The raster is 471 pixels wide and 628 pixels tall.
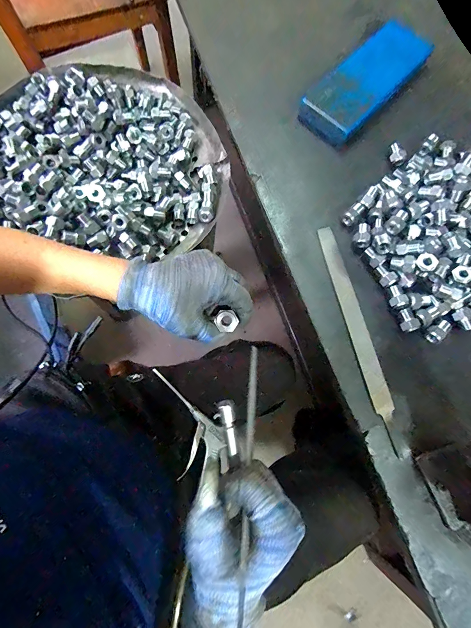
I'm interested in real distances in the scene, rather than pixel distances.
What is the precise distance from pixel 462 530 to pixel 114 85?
29.67 inches

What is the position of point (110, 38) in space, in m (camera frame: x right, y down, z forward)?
(-0.404, -0.894, 1.064)

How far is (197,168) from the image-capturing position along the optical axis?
529 millimetres

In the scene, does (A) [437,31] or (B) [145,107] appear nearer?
(B) [145,107]

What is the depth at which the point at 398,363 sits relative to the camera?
42.0cm

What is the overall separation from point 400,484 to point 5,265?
1.540ft

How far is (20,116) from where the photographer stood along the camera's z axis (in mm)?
494

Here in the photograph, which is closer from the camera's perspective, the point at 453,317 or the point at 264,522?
the point at 264,522

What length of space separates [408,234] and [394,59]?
0.312m

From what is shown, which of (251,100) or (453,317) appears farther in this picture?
(251,100)

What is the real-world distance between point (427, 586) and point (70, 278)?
1.630ft

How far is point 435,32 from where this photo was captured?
23.92 inches

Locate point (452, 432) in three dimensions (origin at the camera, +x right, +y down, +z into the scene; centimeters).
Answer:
(25.5, 13.8, 38.5)

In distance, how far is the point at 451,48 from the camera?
0.603 meters

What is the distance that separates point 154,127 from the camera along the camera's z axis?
51.0cm

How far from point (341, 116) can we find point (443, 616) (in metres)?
0.642

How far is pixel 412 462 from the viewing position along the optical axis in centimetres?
38.5

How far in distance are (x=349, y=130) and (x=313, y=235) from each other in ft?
0.575

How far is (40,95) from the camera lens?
0.496 metres

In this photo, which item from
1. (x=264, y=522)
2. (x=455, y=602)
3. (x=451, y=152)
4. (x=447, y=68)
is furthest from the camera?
(x=447, y=68)

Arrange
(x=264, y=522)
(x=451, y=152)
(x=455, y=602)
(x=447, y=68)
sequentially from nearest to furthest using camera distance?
(x=264, y=522) → (x=455, y=602) → (x=451, y=152) → (x=447, y=68)

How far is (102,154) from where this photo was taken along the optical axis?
0.516 meters

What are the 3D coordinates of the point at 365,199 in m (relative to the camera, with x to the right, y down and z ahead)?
(0.181, -0.160, 0.458)
